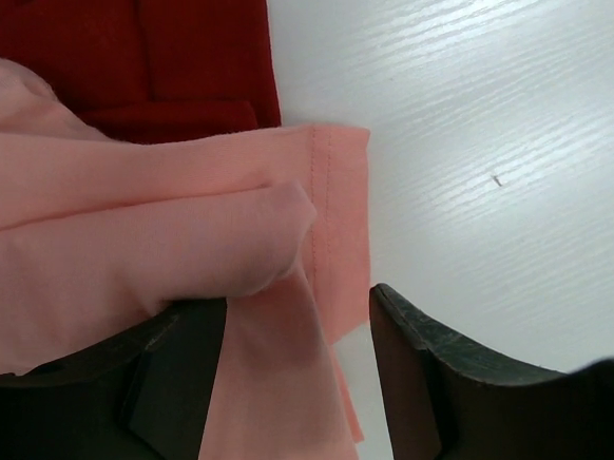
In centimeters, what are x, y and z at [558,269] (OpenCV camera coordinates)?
(13.4, 2.1, 21.6)

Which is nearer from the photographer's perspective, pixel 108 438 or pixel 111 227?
pixel 108 438

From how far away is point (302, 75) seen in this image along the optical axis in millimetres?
171

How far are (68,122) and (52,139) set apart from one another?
0.017 m

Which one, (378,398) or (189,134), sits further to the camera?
(378,398)

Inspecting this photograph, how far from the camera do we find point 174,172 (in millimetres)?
129

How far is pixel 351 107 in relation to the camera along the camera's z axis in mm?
178

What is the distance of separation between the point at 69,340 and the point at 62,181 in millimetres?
47

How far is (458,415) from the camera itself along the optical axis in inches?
2.33

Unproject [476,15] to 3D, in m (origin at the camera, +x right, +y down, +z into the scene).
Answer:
(0.070, -0.089, 0.172)

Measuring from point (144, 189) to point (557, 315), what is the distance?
0.222 meters

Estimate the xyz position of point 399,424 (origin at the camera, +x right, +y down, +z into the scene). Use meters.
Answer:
(0.022, 0.047, 0.098)

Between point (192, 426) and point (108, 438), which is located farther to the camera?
point (192, 426)

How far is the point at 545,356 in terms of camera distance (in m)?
0.233

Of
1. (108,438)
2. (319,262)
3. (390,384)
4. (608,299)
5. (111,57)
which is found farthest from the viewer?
(608,299)

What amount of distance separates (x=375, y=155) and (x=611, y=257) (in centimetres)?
14.4

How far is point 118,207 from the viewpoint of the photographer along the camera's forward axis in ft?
0.415

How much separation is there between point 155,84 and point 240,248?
0.069 meters

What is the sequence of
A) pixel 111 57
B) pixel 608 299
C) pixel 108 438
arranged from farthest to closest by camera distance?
pixel 608 299 → pixel 111 57 → pixel 108 438

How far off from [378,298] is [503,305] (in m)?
0.126

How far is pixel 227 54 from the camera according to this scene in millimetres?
150

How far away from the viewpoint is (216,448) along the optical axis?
6.19 inches

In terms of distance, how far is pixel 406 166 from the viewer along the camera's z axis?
0.189 metres
